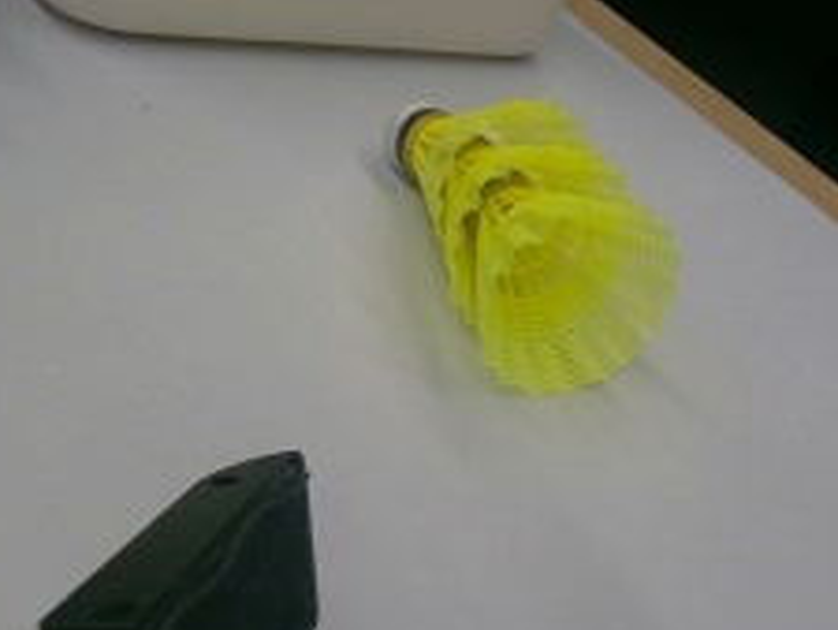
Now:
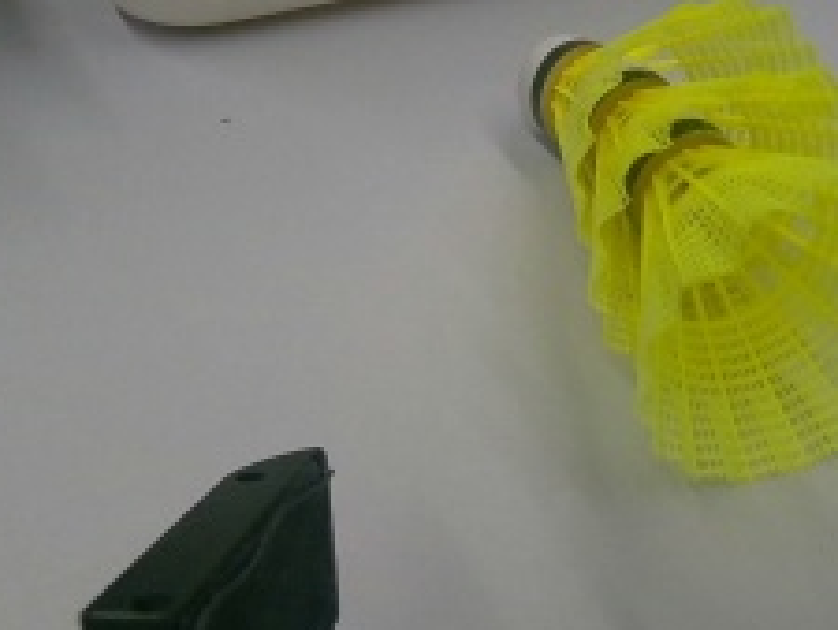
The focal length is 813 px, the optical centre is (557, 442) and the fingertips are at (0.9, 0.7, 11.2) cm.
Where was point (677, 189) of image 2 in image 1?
[505, 207]
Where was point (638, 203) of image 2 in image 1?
[480, 212]
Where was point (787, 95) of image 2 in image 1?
[572, 164]
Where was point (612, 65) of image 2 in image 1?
[464, 129]
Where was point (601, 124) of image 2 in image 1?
[461, 160]
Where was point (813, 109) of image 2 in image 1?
[587, 176]
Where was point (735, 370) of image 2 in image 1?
[528, 329]
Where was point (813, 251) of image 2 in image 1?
[582, 260]
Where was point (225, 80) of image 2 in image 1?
[142, 76]
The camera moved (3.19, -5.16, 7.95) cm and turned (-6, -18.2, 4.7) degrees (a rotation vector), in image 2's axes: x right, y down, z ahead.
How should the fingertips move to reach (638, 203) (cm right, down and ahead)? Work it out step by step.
In image 1: (480, 212)
Lens distortion: small
Without the rotation = (480, 212) rotated by (6, 18.2, -4.7) degrees = (720, 108)
Parallax in y = 108 − 203 = -95 px
Pixels from centre = 108 − 442 = -334 px
Depth = (focal length × move down − pixels from centre × move ahead) / parallax = (813 × (-5.16) − (-334) × 7.95) / (-95) = (-4195.08 − (-2655.3)) / (-95) = -1539.78 / (-95) = 16.2 cm
Right of the camera = (x − centre x) × depth / focal length = (638 − 557) × 16.2 / 813 = 1.6 cm
Down from the camera = (y − centre y) × depth / focal length = (203 − 442) × 16.2 / 813 = -4.8 cm
From the fingertips = (right, down, depth) − fingertips = (1.6, -4.8, 16.2) − (0.9, 0.7, 11.2) = (0.7, -5.5, 5.0) cm
Between the fingers? no
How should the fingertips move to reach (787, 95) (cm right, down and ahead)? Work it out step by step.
In image 1: (572, 164)
Lens distortion: small
Without the rotation = (572, 164) rotated by (6, 18.2, -4.7) degrees = (818, 34)
Parallax in y = 34 − 95 = -61 px
Pixels from centre = 34 − 442 = -408 px
Depth = (focal length × move down − pixels from centre × move ahead) / parallax = (813 × (-5.16) − (-408) × 7.95) / (-61) = (-4195.08 − (-3243.6)) / (-61) = -951.48 / (-61) = 15.6 cm
Right of the camera = (x − centre x) × depth / focal length = (787 − 557) × 15.6 / 813 = 4.4 cm
Down from the camera = (y − centre y) × depth / focal length = (95 − 442) × 15.6 / 813 = -6.7 cm
From the fingertips = (right, down, depth) − fingertips = (4.4, -6.7, 15.6) − (0.9, 0.7, 11.2) = (3.5, -7.4, 4.4) cm
Between the fingers? no
